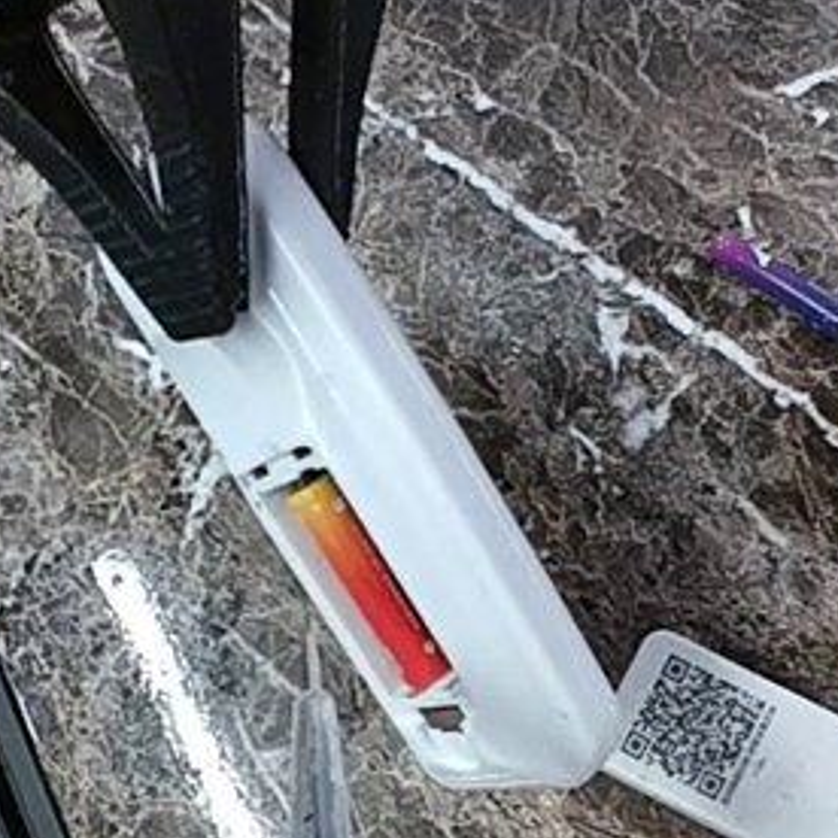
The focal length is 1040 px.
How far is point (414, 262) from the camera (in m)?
0.305
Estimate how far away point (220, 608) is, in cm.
28.8
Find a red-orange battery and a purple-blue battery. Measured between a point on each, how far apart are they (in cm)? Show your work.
Red-orange battery: pixel (320, 505), depth ≈ 17.7 cm
Purple-blue battery: pixel (778, 280), depth ≈ 26.1 cm
Gap in the image plane ≈ 14.0 cm
Depth gap = 26.1 − 17.7 = 8.4 cm
Total distance = √(gap in the image plane² + depth gap²) = √(14.0² + 8.4²) = 16.3 cm
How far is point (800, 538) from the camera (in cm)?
24.7
